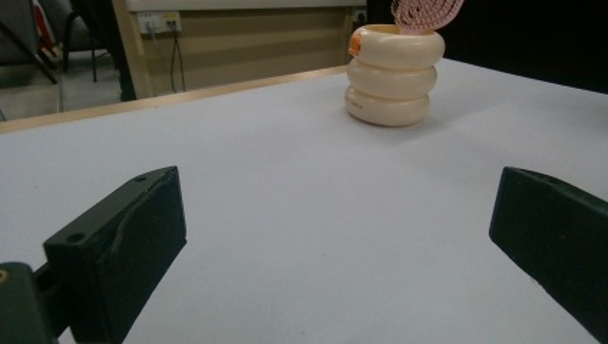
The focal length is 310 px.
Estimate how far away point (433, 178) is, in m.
0.271
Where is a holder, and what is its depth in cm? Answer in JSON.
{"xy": [393, 76], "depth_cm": 32.7}
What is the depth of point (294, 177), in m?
0.267
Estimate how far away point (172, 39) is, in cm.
140.3
